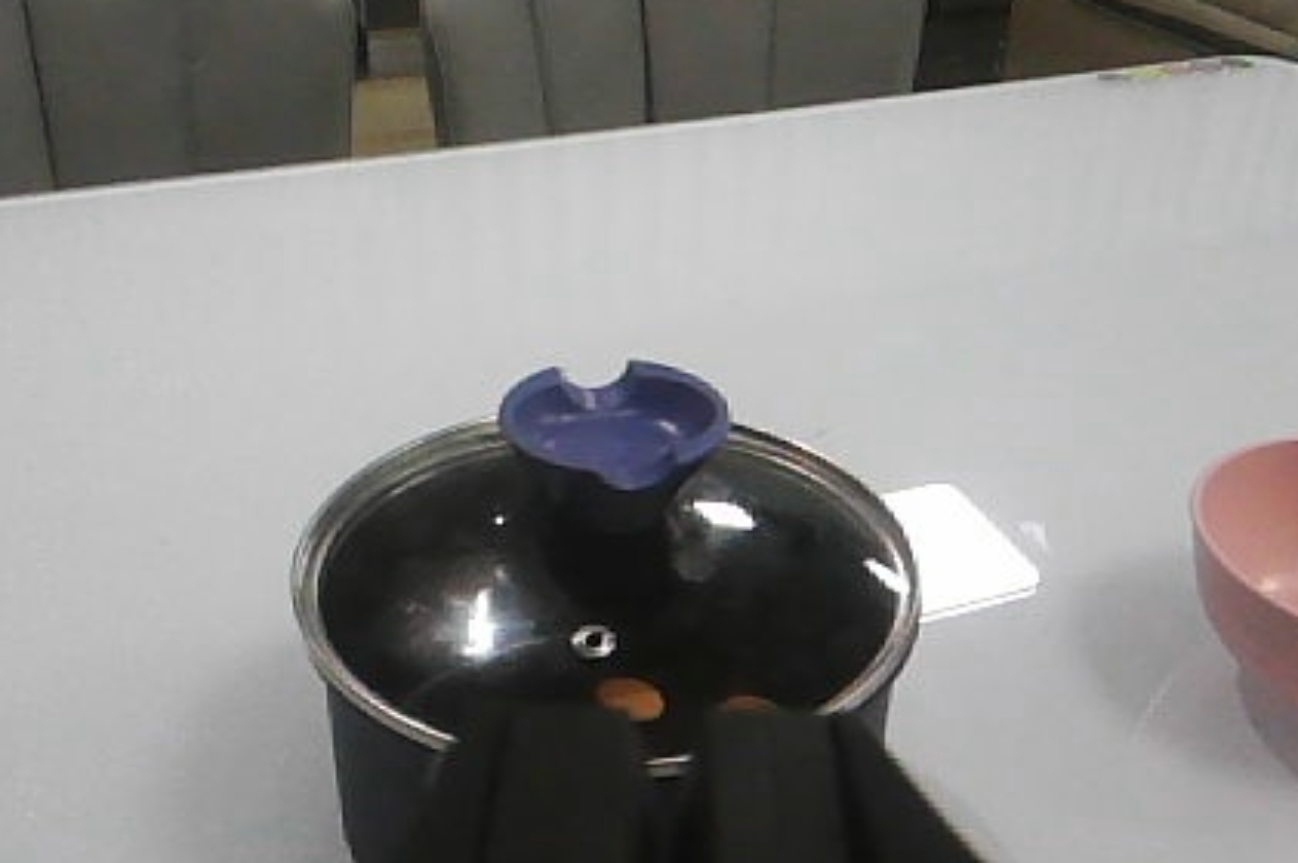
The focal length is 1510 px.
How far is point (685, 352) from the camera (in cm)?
71.6
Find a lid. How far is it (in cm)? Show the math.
Pixel: (454, 580)
Endpoints: (300, 610), (908, 553)
Apparent span = √((908 − 300)² + (610 − 553)²) = 611 px
Real span ≈ 16.7 cm
Distance = focal length × real span / apparent span = 1510 × 16.7 / 611 = 41.3 cm
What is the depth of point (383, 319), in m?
0.735
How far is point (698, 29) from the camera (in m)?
1.394
